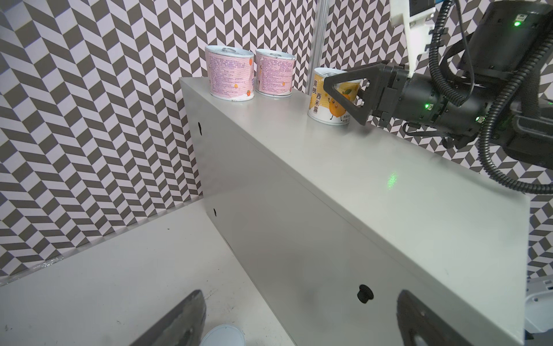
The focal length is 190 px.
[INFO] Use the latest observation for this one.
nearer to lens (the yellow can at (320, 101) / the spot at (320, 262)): The spot at (320, 262)
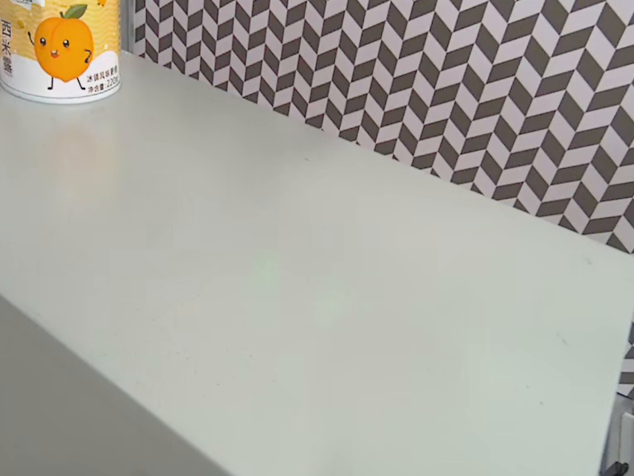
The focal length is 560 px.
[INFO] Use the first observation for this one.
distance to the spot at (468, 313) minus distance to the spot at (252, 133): -12.7 centimetres
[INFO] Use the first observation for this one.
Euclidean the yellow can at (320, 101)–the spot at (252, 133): 11.5 centimetres
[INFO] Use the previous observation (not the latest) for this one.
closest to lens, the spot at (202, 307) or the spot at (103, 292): The spot at (202, 307)
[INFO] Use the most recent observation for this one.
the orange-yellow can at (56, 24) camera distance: 28.3 centimetres
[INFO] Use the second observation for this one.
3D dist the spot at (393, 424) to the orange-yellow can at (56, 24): 25.3 centimetres
